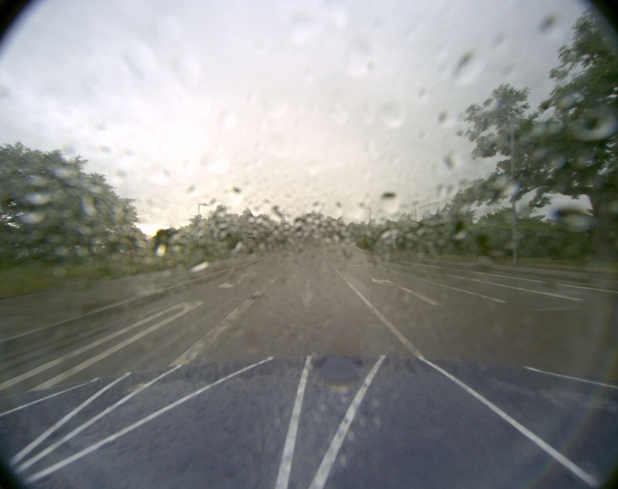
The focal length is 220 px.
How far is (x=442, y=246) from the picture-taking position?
28376mm

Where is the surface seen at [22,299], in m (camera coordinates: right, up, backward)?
(-8.09, -1.47, -6.09)

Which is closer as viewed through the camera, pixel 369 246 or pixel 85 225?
pixel 85 225

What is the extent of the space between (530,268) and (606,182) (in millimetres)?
5349

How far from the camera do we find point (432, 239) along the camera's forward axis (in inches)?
1057

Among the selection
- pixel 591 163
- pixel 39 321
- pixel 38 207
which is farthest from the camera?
pixel 38 207

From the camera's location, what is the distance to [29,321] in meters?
4.43

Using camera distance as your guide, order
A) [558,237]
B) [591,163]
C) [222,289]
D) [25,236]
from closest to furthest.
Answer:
[222,289]
[591,163]
[25,236]
[558,237]

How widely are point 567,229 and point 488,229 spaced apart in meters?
6.83

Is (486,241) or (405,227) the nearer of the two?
(486,241)

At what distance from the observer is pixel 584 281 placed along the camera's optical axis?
24.9ft

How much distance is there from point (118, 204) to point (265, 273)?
75.2ft

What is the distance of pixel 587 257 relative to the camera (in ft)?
36.7

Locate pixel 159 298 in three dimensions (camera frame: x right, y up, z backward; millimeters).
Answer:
(-4521, -1537, -6490)

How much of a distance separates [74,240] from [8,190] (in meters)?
3.69

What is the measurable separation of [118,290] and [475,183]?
19960 mm

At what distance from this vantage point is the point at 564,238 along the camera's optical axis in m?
22.6

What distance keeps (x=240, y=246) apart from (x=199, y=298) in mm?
34069

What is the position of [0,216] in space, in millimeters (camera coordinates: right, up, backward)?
(-17675, 1743, -12365)

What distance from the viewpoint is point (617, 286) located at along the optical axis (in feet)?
21.9

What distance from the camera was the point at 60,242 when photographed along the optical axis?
1405cm

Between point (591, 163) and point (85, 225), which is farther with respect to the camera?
point (85, 225)

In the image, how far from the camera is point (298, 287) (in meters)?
8.59
